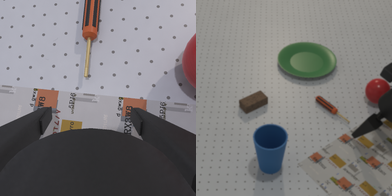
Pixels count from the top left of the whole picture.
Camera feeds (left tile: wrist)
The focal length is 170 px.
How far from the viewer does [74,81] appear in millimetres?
184

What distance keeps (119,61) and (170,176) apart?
15.8 cm

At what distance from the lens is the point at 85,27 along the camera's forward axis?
18.0cm

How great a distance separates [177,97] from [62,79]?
12.3 centimetres

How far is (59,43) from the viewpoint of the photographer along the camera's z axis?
0.195m

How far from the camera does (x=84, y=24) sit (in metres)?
0.182

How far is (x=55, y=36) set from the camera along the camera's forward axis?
0.646ft

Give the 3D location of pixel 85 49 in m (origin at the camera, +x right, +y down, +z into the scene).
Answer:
(-0.014, -0.056, 0.192)

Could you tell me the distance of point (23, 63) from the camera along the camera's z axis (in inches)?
7.56

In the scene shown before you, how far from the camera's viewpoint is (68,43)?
19.4 cm

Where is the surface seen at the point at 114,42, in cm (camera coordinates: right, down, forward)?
(1.9, -6.3, 19.2)

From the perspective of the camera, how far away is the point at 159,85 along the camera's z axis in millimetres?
179

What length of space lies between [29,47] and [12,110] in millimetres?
75

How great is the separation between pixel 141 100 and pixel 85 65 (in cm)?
6.8

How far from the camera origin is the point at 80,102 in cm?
17.9

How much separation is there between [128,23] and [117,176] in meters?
0.194

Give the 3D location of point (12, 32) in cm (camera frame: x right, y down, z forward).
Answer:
(-10.3, -7.9, 20.1)

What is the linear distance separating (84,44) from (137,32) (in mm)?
62
